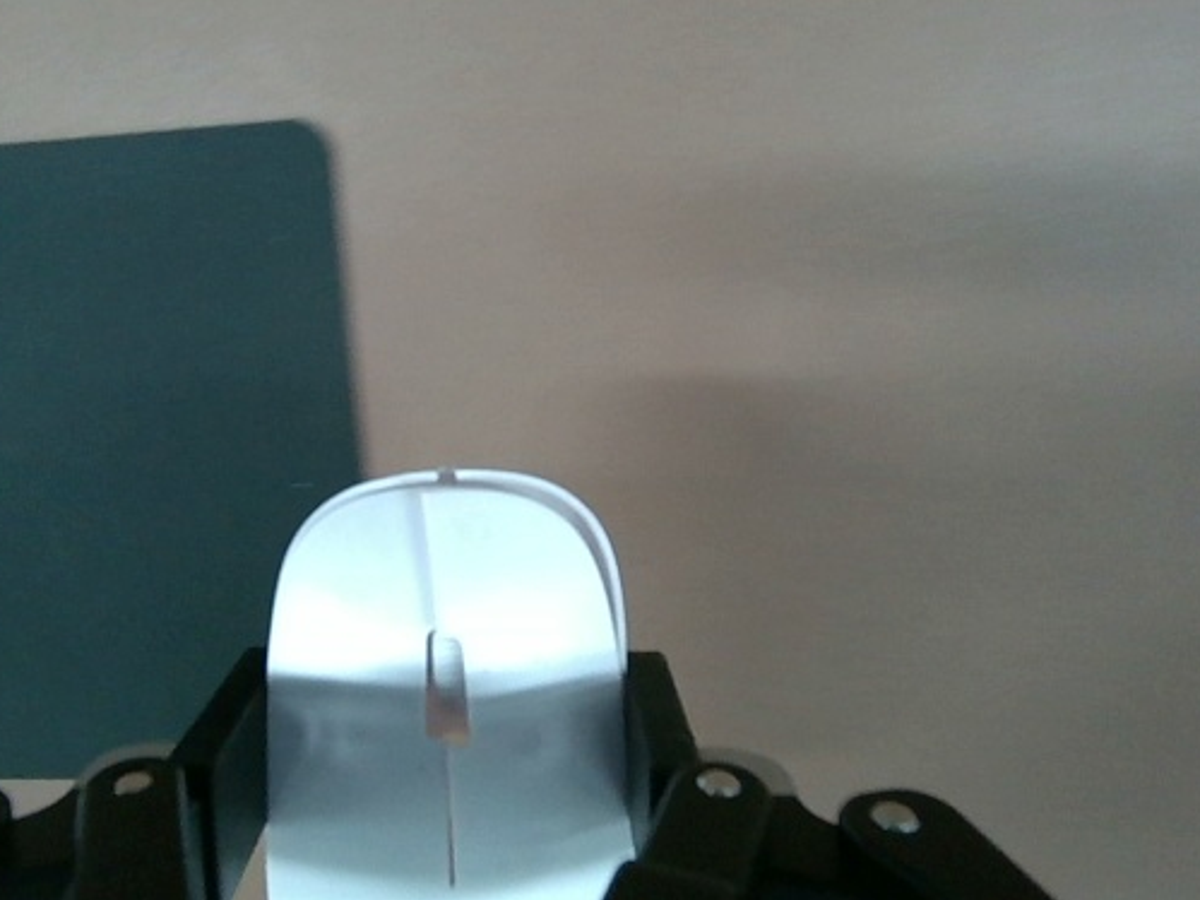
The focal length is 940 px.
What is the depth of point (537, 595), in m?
0.14
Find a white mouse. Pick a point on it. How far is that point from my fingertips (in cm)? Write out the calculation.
Where the fingertips would meet: pixel (451, 726), depth ≈ 16.4 cm
White mouse: pixel (446, 650), depth ≈ 13.5 cm
Forward = object depth - fingertip depth = 13.5 - 16.4 = -2.9 cm
Right of the fingertips ≈ 0.1 cm
Down from the fingertips ≈ -2.2 cm
Straight-line distance = √(forward² + right² + down²) = √((-2.9)² + 0.1² + (-2.2)²) = 3.6 cm
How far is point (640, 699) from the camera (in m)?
0.14
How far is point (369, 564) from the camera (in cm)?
13.5
